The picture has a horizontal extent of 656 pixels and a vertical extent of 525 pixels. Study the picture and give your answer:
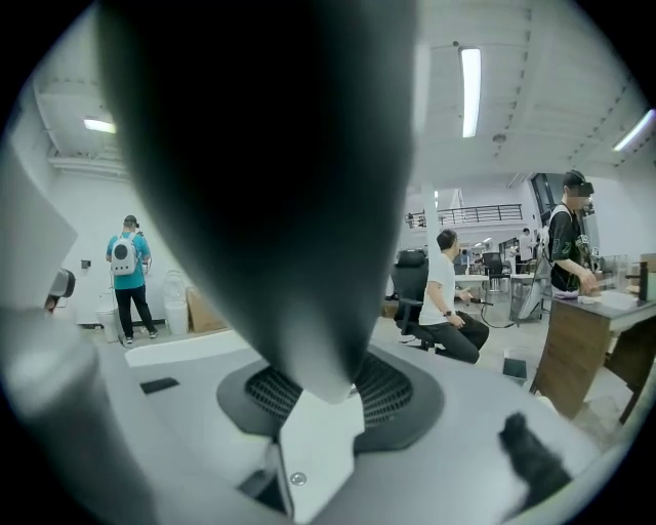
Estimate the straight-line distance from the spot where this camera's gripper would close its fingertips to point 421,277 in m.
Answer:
1.801

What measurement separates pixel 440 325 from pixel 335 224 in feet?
4.625

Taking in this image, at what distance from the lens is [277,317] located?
2.50 inches

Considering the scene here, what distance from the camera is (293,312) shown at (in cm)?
6.3

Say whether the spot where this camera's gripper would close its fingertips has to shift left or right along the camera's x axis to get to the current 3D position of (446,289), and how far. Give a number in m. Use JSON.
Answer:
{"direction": "right", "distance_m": 0.966}

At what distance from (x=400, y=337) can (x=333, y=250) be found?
7.734ft

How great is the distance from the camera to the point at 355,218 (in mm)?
61

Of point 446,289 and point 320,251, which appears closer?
point 320,251

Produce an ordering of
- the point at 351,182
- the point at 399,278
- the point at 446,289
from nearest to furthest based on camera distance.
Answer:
the point at 351,182 → the point at 446,289 → the point at 399,278

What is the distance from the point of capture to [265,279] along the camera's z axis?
6.1 cm

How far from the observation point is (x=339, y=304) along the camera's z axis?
2.54 inches

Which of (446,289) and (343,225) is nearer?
(343,225)

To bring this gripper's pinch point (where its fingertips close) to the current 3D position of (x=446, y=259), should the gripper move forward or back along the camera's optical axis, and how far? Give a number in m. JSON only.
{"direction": "forward", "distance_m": 1.094}

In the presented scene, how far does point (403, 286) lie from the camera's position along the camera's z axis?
1.501 m

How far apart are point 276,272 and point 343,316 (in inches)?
1.35

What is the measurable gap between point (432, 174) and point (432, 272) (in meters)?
2.361

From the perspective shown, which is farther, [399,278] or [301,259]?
[399,278]

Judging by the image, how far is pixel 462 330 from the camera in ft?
3.329

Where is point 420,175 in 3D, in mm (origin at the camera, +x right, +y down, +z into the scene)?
(1725, -1657, 2532)

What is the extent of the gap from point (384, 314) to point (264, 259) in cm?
321.4

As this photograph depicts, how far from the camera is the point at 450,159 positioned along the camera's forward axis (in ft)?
7.097

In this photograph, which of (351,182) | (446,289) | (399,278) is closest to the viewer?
(351,182)

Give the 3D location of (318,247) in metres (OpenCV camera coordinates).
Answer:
(-0.005, -0.006, 0.061)

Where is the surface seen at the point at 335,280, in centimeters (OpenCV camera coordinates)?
(0.2, 0.8, 6.3)

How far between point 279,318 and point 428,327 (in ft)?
4.642

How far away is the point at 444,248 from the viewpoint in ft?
4.174

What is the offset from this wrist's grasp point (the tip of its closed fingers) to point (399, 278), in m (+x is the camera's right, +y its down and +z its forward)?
(0.710, 0.120, 1.421)
